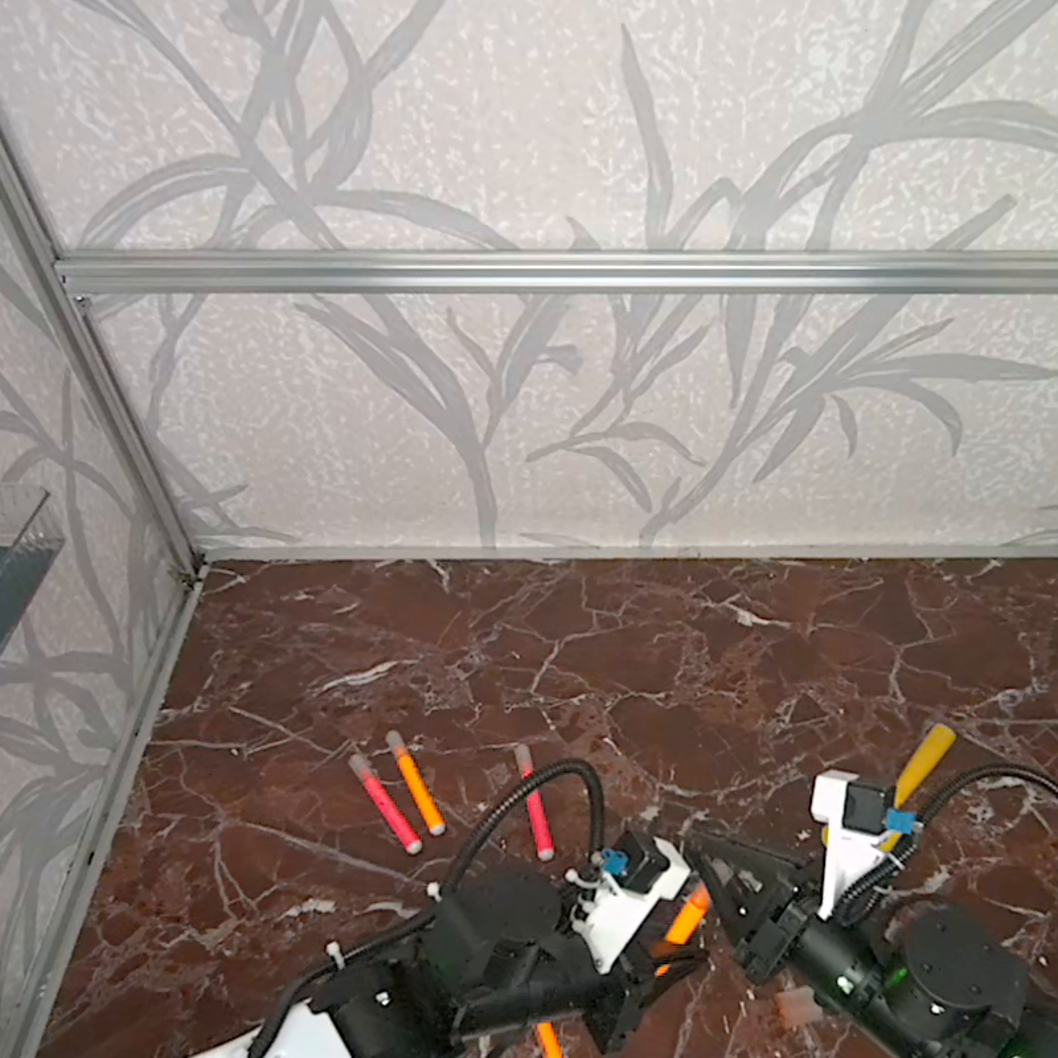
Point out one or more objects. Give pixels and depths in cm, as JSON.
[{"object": "orange pen beside red", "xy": [397, 742], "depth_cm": 105.0}]
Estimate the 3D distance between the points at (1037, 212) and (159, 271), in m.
0.864
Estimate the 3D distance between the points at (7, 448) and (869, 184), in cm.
86.0
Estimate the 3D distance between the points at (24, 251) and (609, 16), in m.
0.584
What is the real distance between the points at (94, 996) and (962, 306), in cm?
108.9
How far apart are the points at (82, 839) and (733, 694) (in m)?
0.721
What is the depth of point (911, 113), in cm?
88.0
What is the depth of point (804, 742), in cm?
106.2
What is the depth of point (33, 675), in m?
0.969
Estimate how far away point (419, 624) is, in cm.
117.2
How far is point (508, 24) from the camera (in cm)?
82.0
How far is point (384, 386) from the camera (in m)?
1.092
